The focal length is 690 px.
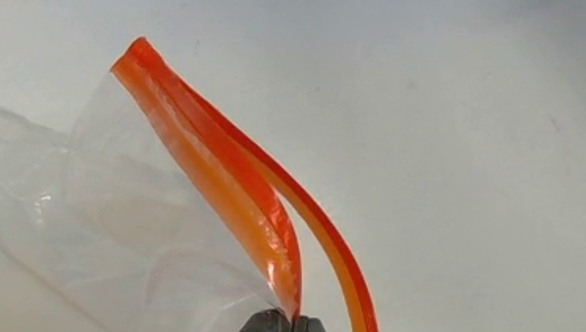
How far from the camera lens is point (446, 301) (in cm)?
41.7

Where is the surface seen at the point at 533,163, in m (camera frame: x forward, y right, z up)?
(0.503, 0.177, 0.001)

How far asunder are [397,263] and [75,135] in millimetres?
199

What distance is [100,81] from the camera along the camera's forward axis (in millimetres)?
391

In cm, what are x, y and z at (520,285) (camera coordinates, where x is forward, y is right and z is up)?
(44.7, 15.2, -7.9)

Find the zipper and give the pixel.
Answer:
(220, 173)

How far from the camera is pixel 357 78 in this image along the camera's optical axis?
0.469 metres

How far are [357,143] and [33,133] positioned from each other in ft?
0.636

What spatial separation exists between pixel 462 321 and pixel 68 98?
0.264 m

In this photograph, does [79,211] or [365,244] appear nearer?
[79,211]

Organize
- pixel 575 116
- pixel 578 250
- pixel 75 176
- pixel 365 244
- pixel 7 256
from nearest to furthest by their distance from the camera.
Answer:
pixel 7 256, pixel 75 176, pixel 365 244, pixel 578 250, pixel 575 116

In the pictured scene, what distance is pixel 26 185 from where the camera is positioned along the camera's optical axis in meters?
0.342

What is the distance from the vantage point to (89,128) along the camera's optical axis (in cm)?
37.0

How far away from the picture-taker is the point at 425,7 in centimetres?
52.8

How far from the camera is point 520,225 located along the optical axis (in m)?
0.470

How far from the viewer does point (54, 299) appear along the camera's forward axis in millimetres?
319

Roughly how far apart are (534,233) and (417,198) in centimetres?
9.6

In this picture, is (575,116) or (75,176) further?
(575,116)
